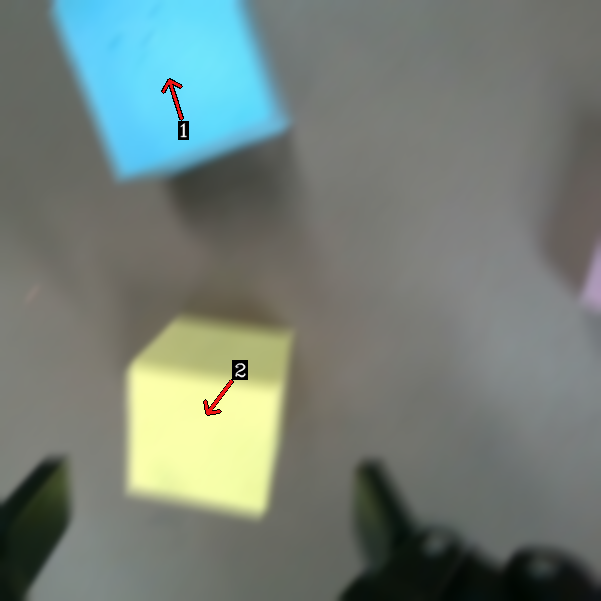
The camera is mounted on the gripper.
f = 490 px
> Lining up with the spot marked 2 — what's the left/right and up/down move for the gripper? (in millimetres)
left: 3 / up: 18
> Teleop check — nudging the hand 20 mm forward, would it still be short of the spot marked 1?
no
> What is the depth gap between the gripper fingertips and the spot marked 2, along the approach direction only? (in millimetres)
25
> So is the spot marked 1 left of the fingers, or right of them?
left
